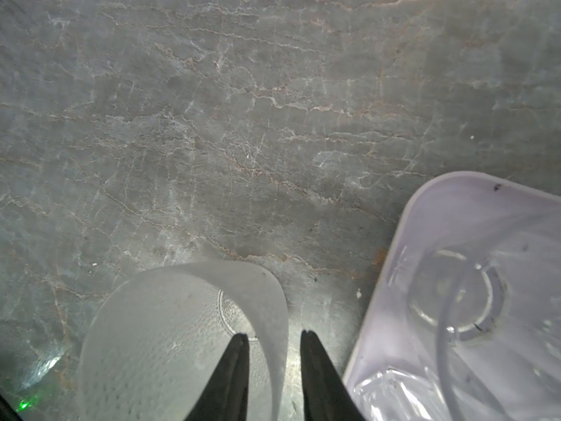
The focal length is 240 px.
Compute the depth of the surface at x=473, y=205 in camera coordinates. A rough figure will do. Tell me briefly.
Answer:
The surface at x=473, y=205 sits 15 centimeters from the camera.
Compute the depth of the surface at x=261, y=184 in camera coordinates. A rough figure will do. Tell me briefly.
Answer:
The surface at x=261, y=184 sits 18 centimeters from the camera.
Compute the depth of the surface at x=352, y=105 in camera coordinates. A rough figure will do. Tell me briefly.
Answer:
The surface at x=352, y=105 sits 17 centimeters from the camera.
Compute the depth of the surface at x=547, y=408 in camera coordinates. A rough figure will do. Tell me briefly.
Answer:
The surface at x=547, y=408 sits 14 centimeters from the camera.
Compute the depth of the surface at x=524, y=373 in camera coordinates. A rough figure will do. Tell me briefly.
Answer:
The surface at x=524, y=373 sits 14 centimeters from the camera.
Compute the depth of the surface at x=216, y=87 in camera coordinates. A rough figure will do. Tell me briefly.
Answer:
The surface at x=216, y=87 sits 19 centimeters from the camera.
